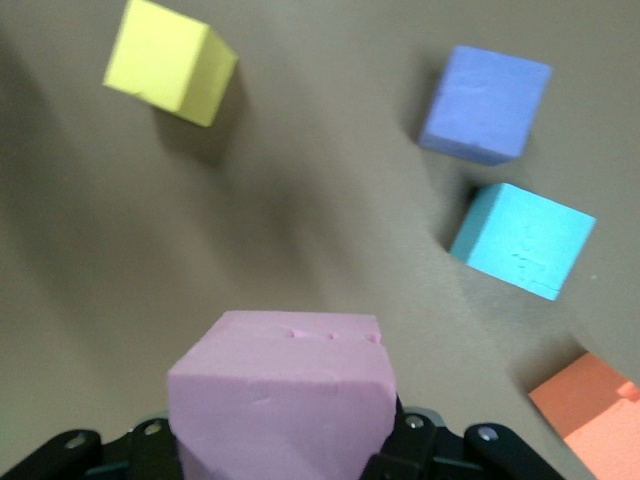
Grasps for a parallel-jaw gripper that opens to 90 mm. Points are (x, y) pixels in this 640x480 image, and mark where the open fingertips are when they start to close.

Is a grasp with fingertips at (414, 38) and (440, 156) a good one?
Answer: No

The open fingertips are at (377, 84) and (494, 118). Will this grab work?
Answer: No

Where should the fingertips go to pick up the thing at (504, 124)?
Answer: [[416, 95], [531, 128]]

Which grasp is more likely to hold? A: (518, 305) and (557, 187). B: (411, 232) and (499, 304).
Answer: A

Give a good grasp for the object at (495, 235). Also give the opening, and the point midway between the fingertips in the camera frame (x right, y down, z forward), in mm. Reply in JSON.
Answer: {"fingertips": [[496, 292], [527, 181]], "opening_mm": 82, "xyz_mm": [136, -3, 277]}

